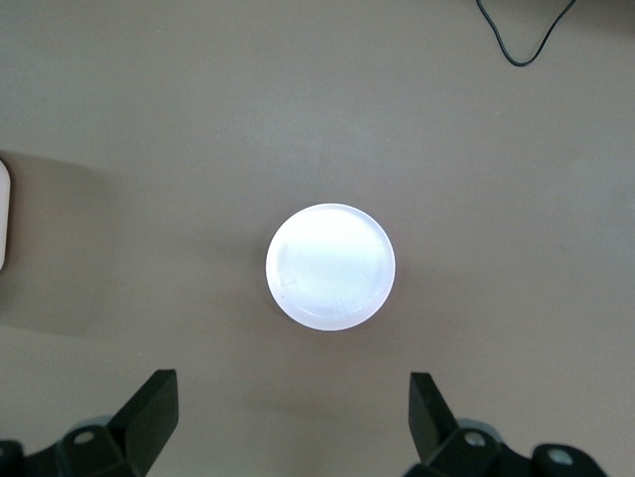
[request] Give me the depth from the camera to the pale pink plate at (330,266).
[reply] Close to 0.580 meters.
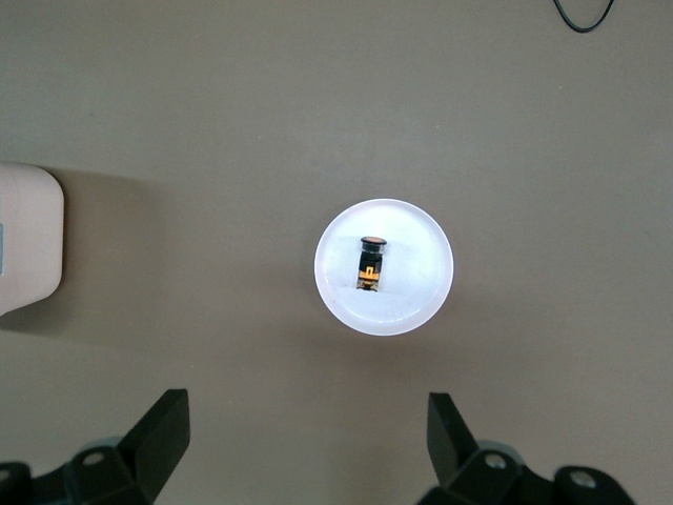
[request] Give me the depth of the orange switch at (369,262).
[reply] Close to 0.535 meters.
